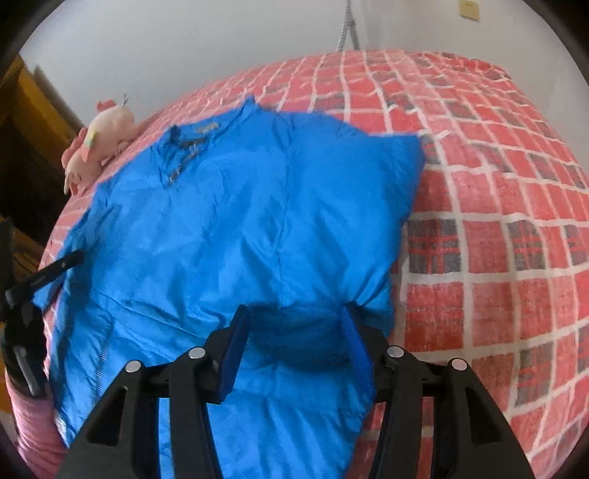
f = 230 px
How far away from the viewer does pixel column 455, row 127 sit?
About 17.6 cm from the camera.
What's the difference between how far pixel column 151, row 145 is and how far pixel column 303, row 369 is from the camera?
Roughly 18.9 cm farther from the camera.
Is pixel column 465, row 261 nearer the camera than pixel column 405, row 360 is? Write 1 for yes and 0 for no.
0
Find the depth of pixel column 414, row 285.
Pixel column 414, row 285 sits about 13.1 cm away.
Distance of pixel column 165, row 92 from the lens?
76.6 cm from the camera.
